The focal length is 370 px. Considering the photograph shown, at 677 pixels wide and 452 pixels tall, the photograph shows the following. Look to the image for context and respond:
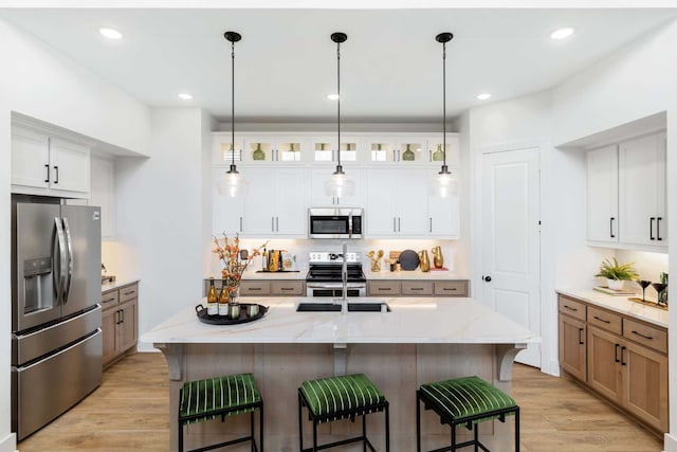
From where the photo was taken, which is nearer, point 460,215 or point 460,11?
point 460,11

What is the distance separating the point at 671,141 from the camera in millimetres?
2367

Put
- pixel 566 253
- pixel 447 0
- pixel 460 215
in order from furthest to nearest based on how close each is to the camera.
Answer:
1. pixel 460 215
2. pixel 566 253
3. pixel 447 0

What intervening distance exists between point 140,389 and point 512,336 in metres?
3.16

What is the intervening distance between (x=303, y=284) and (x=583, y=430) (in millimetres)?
2829

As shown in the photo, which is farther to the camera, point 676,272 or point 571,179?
point 571,179

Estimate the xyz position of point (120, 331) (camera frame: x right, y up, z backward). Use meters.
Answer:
(-2.27, -1.10, -3.88)

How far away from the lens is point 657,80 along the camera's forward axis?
2.49 m

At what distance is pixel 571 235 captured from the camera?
364cm

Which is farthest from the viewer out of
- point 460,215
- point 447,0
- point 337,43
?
point 460,215

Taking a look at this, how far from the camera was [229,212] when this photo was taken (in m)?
4.57

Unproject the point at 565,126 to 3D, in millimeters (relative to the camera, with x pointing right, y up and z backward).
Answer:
(2100, 920, -3445)

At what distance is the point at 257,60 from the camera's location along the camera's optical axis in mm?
3047

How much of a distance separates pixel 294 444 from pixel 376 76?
9.79ft

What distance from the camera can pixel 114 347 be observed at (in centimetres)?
379

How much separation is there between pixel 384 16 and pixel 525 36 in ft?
3.44

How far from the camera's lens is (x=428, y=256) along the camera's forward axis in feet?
16.1

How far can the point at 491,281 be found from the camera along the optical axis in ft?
13.4

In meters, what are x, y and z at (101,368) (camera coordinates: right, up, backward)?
(-2.16, -1.30, -3.38)

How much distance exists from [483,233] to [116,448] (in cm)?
378

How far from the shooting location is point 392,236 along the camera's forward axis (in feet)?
15.2

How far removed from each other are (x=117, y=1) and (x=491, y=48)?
101 inches

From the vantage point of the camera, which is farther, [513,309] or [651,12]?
[513,309]
